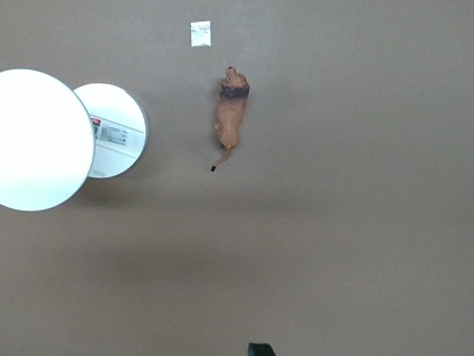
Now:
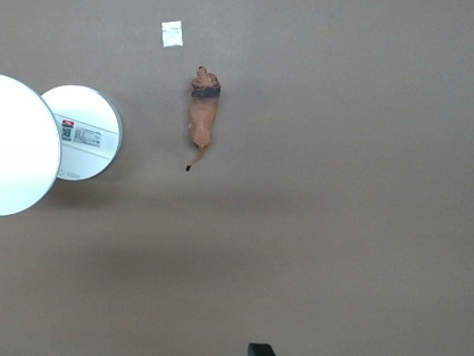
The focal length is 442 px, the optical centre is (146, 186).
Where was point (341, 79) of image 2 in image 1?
[371, 81]
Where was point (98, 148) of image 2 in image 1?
[124, 146]
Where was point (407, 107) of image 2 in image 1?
[438, 111]
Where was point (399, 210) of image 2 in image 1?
[427, 216]
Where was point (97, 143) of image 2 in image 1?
[123, 142]
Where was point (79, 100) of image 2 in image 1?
[106, 98]
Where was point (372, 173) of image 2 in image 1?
[400, 177]
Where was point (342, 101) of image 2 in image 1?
[372, 104]
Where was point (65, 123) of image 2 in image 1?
[93, 121]
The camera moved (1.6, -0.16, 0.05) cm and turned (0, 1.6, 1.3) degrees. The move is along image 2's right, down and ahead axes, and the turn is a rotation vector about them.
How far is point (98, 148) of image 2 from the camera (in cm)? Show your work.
Same point in image 1: (124, 146)
Lens distortion: small
Without the rotation = (124, 146) rotated by (0, -1.6, -1.3) degrees = (111, 147)
Parallax in x = 111 - 98 = 13 px
Pixels from centre = 111 - 146 = -35 px
Depth = (focal length * move right - pixels from centre * move ahead) / parallax = (442 * 1.6 - (-35) * 0.05) / 13 = (707.2 - (-1.75)) / 13 = 708.95 / 13 = 54.5 cm
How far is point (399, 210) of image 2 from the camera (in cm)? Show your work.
Same point in image 1: (427, 216)
Lens distortion: small
Without the rotation = (427, 216) rotated by (0, -1.6, -1.3) degrees = (411, 209)
Parallax in x = 411 - 399 = 12 px
Pixels from centre = 411 - 146 = 265 px
Depth = (focal length * move right - pixels from centre * move ahead) / parallax = (442 * 1.6 - 265 * 0.05) / 12 = (707.2 - 13.25) / 12 = 693.95 / 12 = 57.8 cm
